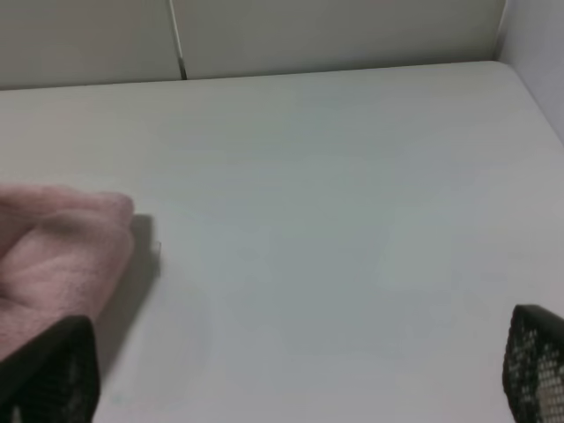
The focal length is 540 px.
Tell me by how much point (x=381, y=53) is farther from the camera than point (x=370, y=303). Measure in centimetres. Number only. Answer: 29.7
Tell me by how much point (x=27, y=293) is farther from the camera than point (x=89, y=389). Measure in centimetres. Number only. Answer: 27.5
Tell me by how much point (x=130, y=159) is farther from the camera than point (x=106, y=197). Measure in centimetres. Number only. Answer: 8.4
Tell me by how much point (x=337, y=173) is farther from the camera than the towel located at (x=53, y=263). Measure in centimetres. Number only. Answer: 13.6
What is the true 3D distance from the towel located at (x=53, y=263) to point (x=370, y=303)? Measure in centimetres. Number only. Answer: 25.1
